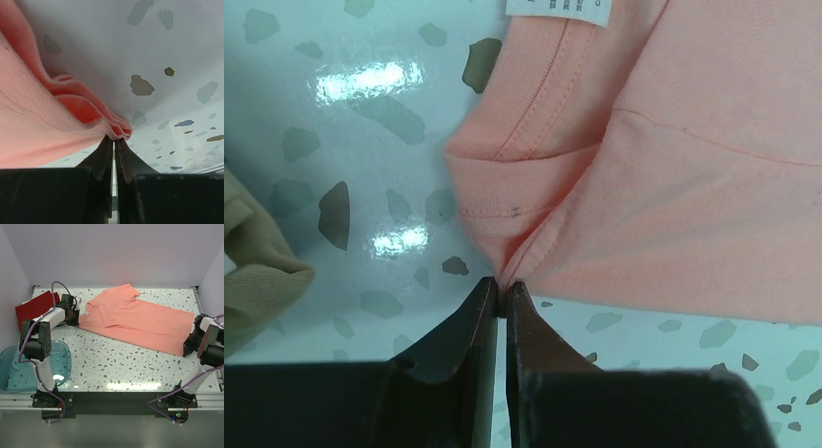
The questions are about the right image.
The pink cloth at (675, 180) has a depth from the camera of 154 millimetres.
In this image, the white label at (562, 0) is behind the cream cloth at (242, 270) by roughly 24 millimetres.
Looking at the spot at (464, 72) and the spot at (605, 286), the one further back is the spot at (605, 286).
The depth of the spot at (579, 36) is 134 millimetres.
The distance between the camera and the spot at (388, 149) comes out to 141 millimetres.
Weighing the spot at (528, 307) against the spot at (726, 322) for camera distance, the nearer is the spot at (528, 307).
